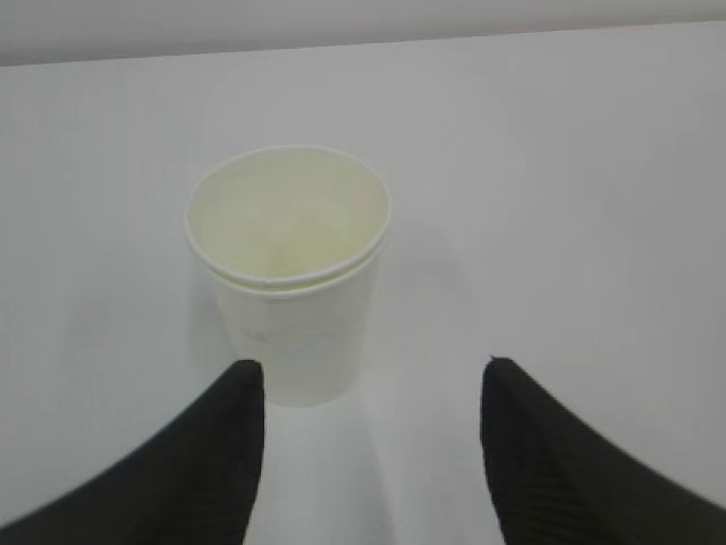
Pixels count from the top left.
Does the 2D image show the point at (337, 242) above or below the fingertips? Above.
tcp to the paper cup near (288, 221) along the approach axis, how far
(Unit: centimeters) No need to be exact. 12 centimeters forward.
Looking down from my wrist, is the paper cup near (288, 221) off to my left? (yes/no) Yes
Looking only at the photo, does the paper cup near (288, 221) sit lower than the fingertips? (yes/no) No.
